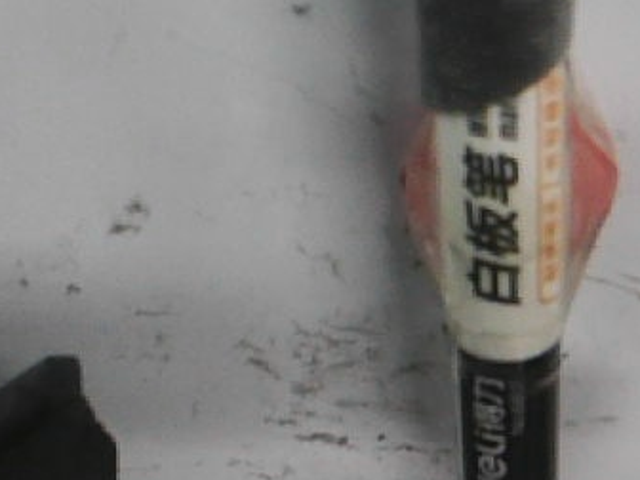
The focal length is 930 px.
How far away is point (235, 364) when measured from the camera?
0.15 metres

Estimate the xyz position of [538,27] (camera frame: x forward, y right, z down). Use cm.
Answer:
(9.8, 2.3, -2.3)

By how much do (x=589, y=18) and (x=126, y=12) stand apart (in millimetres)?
62

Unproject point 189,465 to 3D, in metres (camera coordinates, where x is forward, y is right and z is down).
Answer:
(0.166, -0.022, 0.039)

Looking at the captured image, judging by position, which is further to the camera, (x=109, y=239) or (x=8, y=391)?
(x=109, y=239)

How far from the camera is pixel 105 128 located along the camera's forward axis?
0.445 feet

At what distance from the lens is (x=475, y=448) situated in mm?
128

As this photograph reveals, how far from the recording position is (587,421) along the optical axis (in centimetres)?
15.7

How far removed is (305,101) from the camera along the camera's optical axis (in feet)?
0.43

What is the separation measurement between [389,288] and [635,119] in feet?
0.15

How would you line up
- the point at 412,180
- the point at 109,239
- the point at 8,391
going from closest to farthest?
1. the point at 8,391
2. the point at 412,180
3. the point at 109,239

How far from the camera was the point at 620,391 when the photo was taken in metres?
0.15

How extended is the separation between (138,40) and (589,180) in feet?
0.21

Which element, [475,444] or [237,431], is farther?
[237,431]

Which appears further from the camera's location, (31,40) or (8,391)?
(31,40)

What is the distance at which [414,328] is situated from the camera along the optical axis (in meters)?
0.15

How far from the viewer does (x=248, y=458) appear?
16.5 cm

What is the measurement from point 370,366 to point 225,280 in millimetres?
28

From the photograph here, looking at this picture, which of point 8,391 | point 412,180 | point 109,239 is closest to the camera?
point 8,391

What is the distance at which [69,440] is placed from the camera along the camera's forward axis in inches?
4.07

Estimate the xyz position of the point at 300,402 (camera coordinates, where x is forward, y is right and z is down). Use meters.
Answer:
(0.158, -0.003, 0.027)

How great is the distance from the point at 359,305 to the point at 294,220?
1.8cm

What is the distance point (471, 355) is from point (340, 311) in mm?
33
